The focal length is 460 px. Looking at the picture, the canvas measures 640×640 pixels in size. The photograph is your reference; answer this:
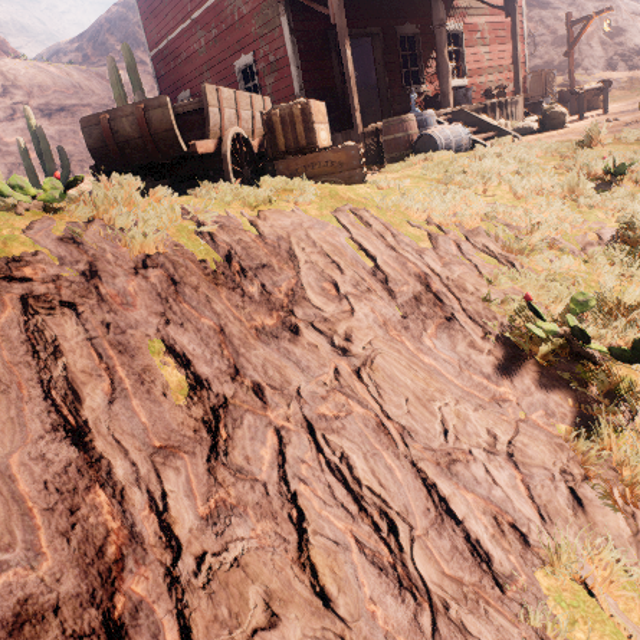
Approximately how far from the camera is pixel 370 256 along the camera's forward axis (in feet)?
12.3

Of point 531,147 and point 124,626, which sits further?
point 531,147

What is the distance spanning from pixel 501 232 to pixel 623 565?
9.80 feet

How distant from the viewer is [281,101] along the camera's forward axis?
1100cm

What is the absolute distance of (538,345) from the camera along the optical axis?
3.46 meters

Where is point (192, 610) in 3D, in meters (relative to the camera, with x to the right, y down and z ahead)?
(-0.42, 0.93, 1.52)

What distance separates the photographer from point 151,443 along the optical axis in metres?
1.80

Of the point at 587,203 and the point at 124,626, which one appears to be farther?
the point at 587,203

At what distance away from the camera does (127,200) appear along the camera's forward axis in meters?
2.88

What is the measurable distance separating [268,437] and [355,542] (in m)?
0.55

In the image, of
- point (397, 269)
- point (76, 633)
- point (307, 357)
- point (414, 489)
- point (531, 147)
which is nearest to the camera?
point (76, 633)

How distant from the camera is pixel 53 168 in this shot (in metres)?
14.5

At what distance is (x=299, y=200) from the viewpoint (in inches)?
165

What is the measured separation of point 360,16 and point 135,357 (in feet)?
39.7

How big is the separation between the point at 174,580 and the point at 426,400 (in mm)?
1758

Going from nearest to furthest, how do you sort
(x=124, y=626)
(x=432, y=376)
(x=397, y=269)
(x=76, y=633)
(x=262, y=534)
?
(x=76, y=633) → (x=124, y=626) → (x=262, y=534) → (x=432, y=376) → (x=397, y=269)

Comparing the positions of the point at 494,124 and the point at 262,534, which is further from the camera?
the point at 494,124

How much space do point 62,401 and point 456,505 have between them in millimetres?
1852

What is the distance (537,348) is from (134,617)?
3028 mm

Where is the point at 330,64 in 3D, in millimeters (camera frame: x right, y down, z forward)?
(218, -6218, 10794)

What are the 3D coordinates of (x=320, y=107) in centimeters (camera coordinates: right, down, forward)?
(-2, -286, 599)

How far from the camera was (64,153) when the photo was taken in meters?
15.0

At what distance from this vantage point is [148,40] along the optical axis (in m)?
15.0
